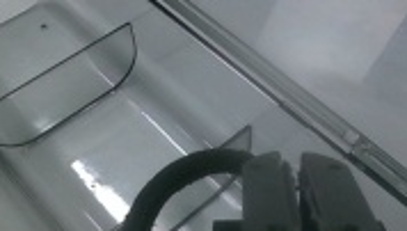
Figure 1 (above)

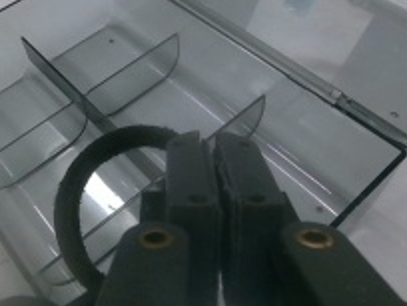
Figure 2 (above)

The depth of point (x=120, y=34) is 253 millimetres.
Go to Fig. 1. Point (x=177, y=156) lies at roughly 167 millimetres from the camera.
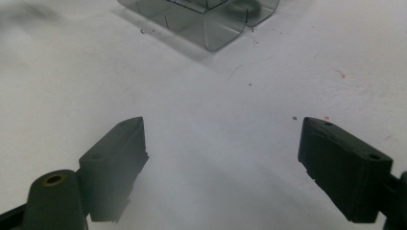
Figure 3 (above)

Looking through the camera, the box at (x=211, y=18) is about 178 millimetres away.
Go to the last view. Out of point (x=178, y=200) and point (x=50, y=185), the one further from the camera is point (x=178, y=200).
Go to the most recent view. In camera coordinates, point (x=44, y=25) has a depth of 289 millimetres.
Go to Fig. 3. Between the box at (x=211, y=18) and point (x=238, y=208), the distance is 149 millimetres.
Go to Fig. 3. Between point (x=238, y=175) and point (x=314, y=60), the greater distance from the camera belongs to point (x=314, y=60).
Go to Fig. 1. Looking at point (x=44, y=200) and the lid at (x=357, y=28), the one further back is the lid at (x=357, y=28).
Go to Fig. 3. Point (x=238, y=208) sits 117 millimetres from the camera.
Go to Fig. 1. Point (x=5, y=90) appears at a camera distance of 190 millimetres.
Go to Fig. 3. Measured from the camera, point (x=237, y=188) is 124 millimetres away.
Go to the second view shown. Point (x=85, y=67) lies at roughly 240 millimetres from the camera.
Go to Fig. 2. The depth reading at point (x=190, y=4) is 204 millimetres.
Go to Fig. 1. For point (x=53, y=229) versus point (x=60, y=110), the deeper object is point (x=60, y=110).
